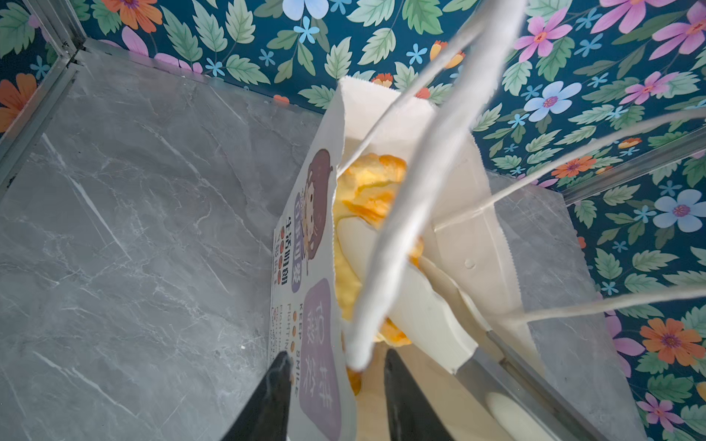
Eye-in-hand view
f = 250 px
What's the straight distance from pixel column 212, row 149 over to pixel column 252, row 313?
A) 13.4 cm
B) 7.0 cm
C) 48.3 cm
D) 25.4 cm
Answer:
D
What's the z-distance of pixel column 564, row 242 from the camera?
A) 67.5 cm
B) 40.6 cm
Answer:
A
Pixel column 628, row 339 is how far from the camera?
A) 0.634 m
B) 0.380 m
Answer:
A
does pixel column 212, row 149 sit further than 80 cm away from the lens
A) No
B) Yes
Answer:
A
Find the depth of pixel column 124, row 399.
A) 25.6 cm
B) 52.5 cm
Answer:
A
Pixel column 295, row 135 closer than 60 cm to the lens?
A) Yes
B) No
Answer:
A
